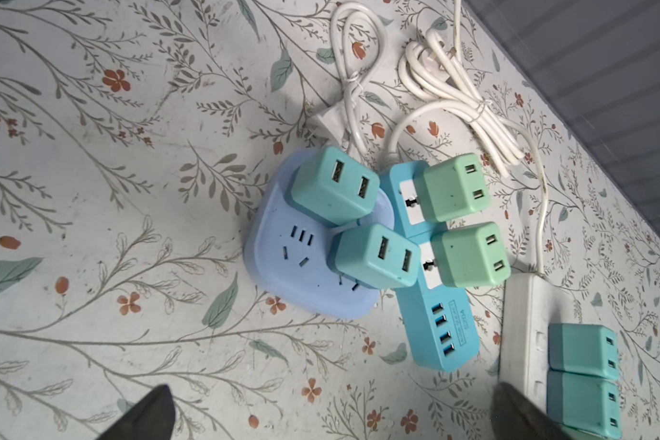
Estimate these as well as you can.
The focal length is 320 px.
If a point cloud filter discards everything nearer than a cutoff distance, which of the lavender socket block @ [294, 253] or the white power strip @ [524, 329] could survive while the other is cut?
the white power strip
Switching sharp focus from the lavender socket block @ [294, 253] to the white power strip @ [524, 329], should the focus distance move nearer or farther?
farther
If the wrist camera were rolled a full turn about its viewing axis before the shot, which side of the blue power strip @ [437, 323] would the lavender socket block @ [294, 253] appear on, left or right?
left
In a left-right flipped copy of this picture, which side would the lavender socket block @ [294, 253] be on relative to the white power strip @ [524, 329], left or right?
right
